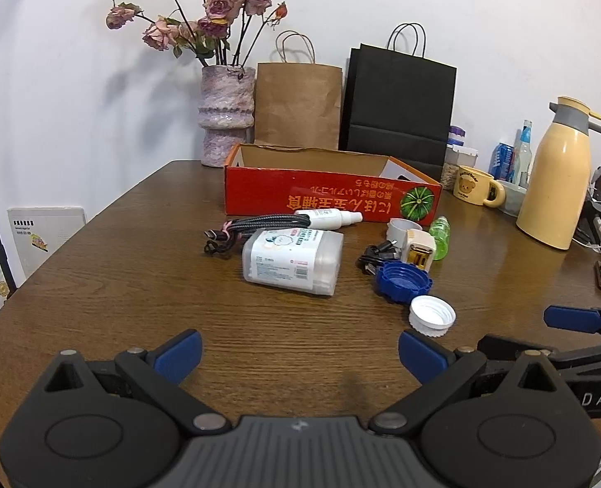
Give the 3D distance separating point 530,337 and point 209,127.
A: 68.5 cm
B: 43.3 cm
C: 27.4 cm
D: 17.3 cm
A
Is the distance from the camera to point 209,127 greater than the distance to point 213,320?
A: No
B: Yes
B
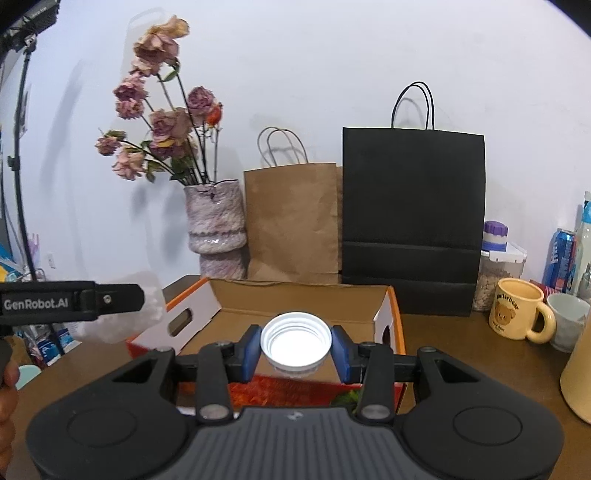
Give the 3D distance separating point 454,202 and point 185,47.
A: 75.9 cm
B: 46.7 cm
A
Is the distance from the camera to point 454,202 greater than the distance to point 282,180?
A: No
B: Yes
A
